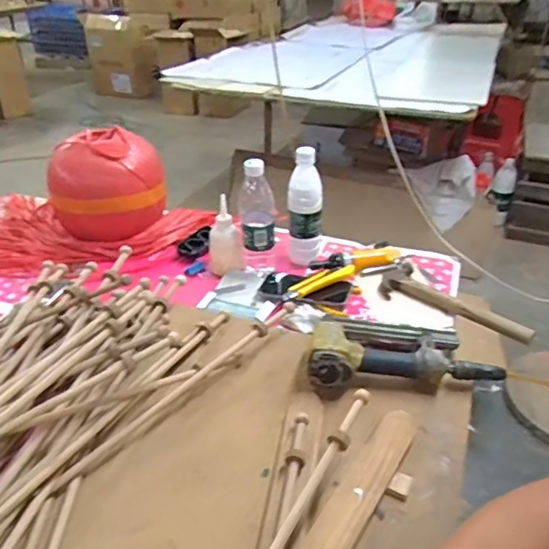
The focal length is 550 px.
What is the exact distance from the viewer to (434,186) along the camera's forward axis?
189.6cm

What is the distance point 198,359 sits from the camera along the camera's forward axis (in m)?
0.826

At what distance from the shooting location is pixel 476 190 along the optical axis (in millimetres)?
1895

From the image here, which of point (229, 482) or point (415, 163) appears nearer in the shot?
point (229, 482)

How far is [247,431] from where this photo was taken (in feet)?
2.343

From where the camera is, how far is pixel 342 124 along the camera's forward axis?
196.1 cm

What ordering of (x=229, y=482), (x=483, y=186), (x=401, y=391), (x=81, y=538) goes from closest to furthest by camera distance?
(x=81, y=538) → (x=229, y=482) → (x=401, y=391) → (x=483, y=186)

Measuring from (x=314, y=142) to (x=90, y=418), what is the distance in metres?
1.675

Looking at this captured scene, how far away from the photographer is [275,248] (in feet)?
3.391

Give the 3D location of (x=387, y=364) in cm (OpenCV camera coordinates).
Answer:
(15.5, 12.3, 75.2)

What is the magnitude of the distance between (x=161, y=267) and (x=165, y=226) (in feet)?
0.414

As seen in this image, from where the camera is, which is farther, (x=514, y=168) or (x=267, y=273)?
(x=514, y=168)

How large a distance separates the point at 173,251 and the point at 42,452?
0.518 meters

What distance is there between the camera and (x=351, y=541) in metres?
0.576

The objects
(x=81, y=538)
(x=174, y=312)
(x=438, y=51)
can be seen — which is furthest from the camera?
(x=438, y=51)

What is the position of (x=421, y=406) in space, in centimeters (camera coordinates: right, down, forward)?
(20.1, 18.0, 74.7)

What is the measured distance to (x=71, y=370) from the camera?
2.195 ft

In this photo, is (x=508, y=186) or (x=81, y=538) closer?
(x=81, y=538)

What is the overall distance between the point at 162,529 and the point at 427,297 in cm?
56.4

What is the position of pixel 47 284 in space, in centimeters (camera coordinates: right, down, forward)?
(-33.8, 1.5, 81.7)

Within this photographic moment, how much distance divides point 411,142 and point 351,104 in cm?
27.8

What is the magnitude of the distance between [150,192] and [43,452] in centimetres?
54.1

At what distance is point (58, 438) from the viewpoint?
0.648 metres
